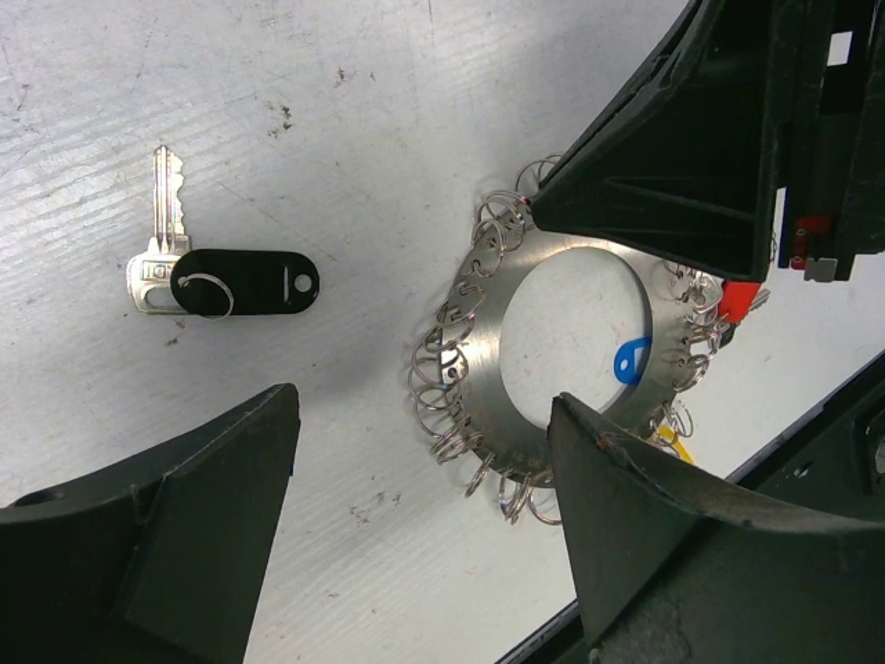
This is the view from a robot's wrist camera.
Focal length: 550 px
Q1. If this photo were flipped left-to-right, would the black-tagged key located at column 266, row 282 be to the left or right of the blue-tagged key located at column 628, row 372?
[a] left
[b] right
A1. [b]

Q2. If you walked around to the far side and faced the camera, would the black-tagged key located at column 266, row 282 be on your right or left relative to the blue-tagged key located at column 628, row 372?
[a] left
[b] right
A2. [b]

